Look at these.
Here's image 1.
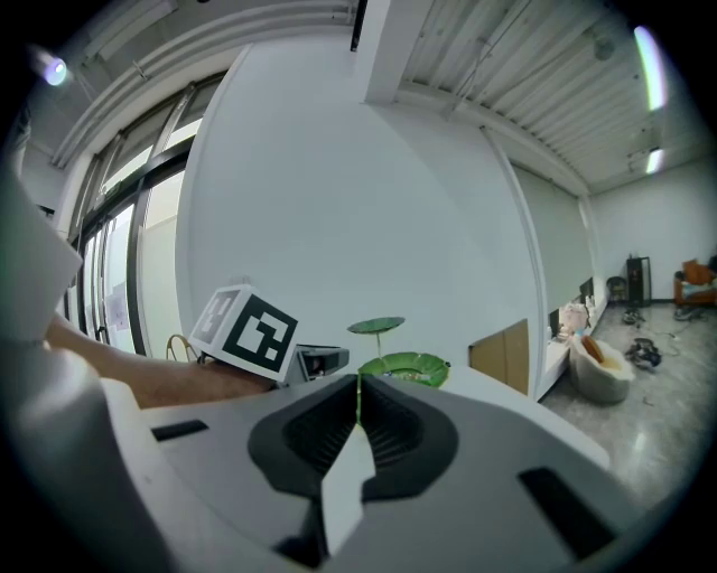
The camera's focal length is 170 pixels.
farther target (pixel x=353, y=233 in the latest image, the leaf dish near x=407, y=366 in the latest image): pixel x=353, y=233 in the latest image
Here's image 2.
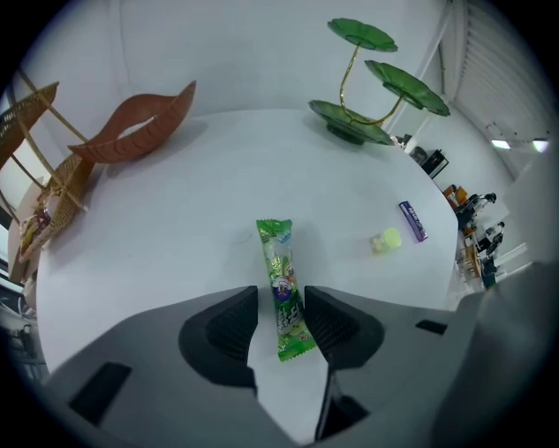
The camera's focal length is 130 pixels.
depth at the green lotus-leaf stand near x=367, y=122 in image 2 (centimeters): 24
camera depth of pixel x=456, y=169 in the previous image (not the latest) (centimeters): 88
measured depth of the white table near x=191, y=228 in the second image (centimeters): 12
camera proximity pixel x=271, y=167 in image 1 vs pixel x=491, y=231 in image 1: pixel x=271, y=167 in image 1
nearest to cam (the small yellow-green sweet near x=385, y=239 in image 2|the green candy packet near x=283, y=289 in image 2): green candy packet
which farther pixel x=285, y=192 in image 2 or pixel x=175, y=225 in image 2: pixel x=285, y=192 in image 2
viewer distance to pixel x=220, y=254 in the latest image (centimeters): 11
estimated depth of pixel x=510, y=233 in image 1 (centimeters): 93
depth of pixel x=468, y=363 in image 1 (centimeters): 82
